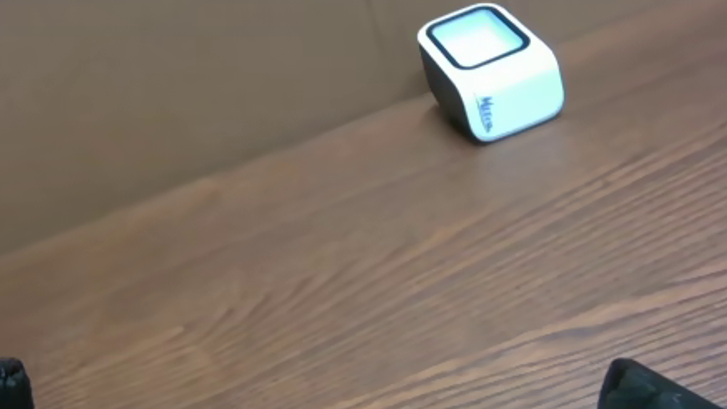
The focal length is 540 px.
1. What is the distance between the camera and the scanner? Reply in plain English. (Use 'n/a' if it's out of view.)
About 0.48 m.
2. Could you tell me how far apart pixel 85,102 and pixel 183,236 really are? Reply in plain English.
I'd say 0.20 m.
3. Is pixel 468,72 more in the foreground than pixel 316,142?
Yes.
